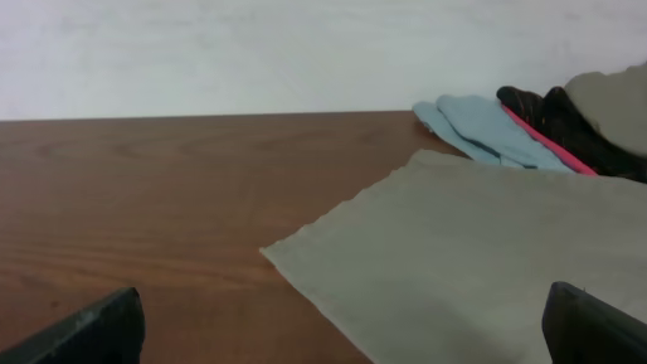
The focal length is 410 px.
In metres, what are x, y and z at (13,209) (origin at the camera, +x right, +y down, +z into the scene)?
(-0.332, 0.029, 0.449)

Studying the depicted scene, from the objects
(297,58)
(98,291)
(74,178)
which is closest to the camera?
(98,291)

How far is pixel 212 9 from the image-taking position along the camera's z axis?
1.779 ft

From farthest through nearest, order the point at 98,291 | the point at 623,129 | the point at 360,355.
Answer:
the point at 623,129, the point at 98,291, the point at 360,355

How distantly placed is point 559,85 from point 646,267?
12.61 inches

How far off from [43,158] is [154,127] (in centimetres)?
14.2

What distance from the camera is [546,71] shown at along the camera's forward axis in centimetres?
53.4

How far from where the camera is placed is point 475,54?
534mm

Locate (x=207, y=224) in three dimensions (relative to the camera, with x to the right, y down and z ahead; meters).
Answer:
(-0.112, 0.041, 0.402)

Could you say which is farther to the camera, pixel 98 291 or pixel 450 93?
pixel 450 93

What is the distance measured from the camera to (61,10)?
22.31 inches

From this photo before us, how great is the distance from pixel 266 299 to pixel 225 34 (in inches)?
15.27

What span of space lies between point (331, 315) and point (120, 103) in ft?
1.669

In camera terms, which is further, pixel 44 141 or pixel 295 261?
pixel 44 141

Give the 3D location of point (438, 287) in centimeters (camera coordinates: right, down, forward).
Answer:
(8.9, 8.1, 31.2)

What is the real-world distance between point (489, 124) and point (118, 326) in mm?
471

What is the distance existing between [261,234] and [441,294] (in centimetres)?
16.9

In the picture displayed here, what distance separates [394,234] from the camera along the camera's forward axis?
0.367 metres

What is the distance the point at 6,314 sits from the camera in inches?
12.77

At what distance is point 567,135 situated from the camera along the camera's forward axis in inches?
17.62

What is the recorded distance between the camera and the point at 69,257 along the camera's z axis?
0.376 meters

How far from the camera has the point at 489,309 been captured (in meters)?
0.291

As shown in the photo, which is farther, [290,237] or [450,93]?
[450,93]
